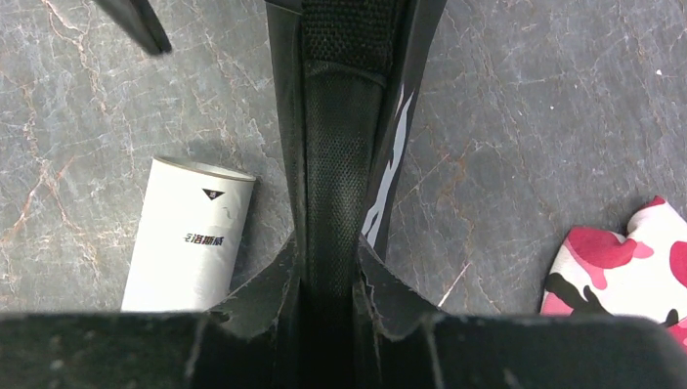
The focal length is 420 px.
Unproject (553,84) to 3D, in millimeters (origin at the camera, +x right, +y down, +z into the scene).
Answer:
(167, -87, 337)

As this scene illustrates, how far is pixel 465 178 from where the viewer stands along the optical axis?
0.336 metres

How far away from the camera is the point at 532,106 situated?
0.337 metres

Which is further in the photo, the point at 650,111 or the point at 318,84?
the point at 650,111

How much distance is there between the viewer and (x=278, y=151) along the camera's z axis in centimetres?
31.4

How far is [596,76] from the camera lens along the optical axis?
341 millimetres

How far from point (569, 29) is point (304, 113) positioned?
1.053 feet

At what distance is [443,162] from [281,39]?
250mm

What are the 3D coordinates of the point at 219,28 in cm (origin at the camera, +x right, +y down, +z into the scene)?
(-8.9, -11.9, 29.8)

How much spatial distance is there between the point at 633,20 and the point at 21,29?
1.504 ft

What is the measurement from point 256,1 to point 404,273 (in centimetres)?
23.3

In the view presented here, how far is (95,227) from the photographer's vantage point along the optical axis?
30.2 cm

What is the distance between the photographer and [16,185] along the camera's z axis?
0.291m

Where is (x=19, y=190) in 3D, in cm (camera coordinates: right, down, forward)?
(-23.1, -0.3, 29.2)

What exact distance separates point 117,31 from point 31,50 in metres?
0.059

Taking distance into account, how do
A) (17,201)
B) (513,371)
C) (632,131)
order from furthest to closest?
(632,131), (17,201), (513,371)

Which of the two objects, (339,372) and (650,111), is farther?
(650,111)

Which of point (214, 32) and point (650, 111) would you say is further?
point (650, 111)

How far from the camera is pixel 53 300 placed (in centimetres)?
30.4

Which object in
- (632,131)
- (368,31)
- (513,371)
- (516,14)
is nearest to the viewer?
(513,371)

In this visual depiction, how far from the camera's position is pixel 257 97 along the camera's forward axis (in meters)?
0.308

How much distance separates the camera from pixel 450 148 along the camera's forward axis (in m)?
0.331

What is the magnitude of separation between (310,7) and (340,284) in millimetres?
62
